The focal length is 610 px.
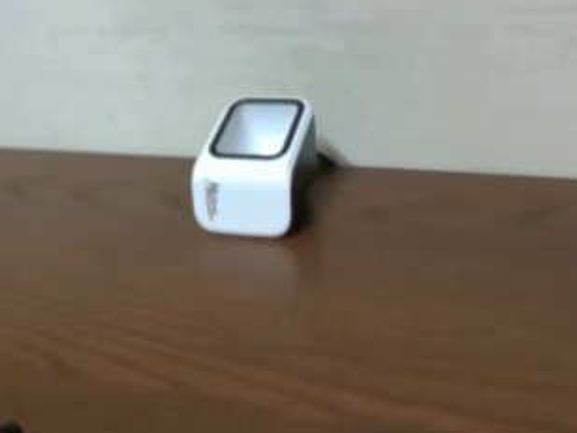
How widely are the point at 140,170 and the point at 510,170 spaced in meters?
0.388

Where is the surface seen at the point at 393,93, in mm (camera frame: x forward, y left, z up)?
(586, -102, 118)

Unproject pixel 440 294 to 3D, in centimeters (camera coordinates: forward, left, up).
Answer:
(42.1, -10.7, -5.5)

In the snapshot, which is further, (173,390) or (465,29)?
(465,29)

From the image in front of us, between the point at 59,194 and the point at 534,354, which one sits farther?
the point at 59,194

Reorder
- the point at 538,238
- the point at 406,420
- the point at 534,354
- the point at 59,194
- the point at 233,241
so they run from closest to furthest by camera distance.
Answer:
the point at 406,420 < the point at 534,354 < the point at 538,238 < the point at 233,241 < the point at 59,194

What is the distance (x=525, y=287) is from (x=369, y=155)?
24.9 centimetres

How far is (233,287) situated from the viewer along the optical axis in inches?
17.92

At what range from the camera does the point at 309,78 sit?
0.609 metres

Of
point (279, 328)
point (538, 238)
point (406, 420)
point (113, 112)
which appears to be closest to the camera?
point (406, 420)

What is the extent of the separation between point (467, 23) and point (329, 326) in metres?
0.306

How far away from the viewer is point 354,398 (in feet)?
1.117

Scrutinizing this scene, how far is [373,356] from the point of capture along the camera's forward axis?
370 millimetres

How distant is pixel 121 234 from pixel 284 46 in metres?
0.239

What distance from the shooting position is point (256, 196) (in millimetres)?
499

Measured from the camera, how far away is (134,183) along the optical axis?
0.647 metres

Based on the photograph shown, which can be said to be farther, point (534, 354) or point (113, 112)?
point (113, 112)

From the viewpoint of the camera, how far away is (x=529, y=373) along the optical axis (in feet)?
1.121

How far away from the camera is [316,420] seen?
329 millimetres

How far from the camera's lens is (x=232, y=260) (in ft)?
1.605

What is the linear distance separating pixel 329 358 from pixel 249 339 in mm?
57

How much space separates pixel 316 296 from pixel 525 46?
0.293m

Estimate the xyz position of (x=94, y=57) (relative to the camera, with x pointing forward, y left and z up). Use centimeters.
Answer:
(68.6, 21.0, 17.3)
